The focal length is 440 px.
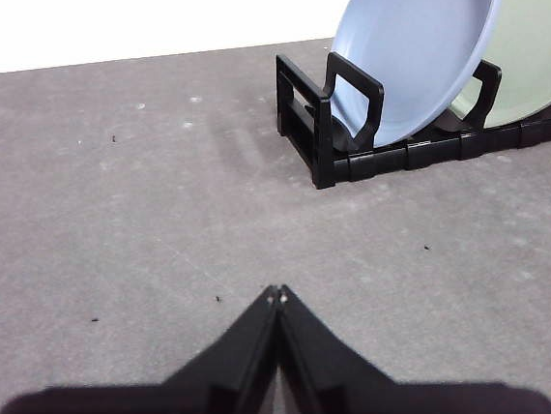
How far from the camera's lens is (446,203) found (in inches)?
13.59

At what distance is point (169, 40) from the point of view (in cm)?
68.5

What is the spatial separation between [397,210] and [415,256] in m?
0.054

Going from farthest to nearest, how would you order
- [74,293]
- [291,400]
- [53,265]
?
1. [53,265]
2. [74,293]
3. [291,400]

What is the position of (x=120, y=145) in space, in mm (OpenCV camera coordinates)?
(-156, -62, 444)

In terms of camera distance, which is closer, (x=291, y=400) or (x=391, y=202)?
(x=291, y=400)

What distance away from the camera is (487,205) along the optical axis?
340mm

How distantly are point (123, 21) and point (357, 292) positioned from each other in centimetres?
57.3

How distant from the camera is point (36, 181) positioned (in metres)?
0.392

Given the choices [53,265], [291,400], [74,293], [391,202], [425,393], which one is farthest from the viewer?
[391,202]

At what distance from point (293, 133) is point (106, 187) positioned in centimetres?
18.0

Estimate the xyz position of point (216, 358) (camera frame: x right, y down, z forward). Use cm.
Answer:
(-1.2, 3.0, 8.7)

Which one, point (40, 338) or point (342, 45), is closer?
point (40, 338)

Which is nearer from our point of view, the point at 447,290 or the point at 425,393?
the point at 425,393

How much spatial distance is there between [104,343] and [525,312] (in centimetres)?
24.1

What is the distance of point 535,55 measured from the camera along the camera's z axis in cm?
39.2

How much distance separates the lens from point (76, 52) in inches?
26.00

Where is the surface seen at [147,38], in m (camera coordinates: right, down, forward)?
(-0.195, -0.257, 0.675)

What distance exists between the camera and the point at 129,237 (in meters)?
0.325

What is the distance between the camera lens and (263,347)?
9.8 centimetres

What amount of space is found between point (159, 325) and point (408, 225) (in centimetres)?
18.7

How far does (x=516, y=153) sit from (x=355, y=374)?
39.2 centimetres

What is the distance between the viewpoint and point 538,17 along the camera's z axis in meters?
0.395
